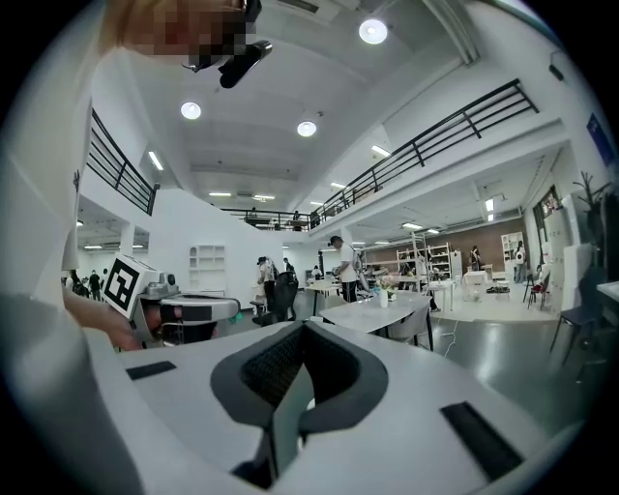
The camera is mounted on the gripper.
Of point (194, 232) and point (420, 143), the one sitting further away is point (194, 232).
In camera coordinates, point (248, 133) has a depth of 404 cm.
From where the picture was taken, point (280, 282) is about 184 cm away.
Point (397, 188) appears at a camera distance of 262 cm.
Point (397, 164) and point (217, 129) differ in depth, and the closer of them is point (397, 164).
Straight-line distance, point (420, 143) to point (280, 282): 379 cm.
